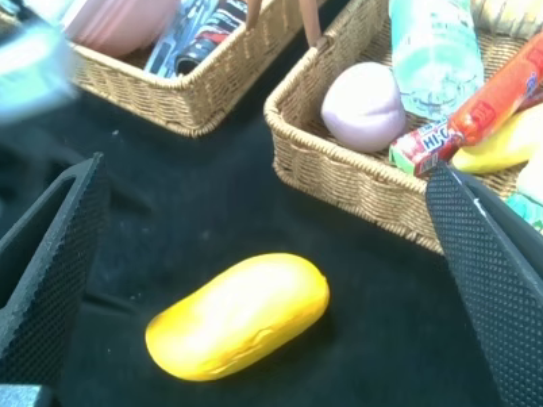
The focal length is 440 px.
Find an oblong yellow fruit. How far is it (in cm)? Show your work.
Location: (254, 307)
Endpoints: (161, 366), (316, 268)
Size in pixels = sqrt((316 - 161)^2 + (366 - 268)^2) = 183 px
Actual size ≈ 11.3 cm
Distance = focal length * actual size / size in pixels = 440 * 11.3 / 183 = 27.2 cm
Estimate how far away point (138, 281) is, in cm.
33.7
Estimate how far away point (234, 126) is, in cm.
40.7
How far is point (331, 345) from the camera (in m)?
0.283
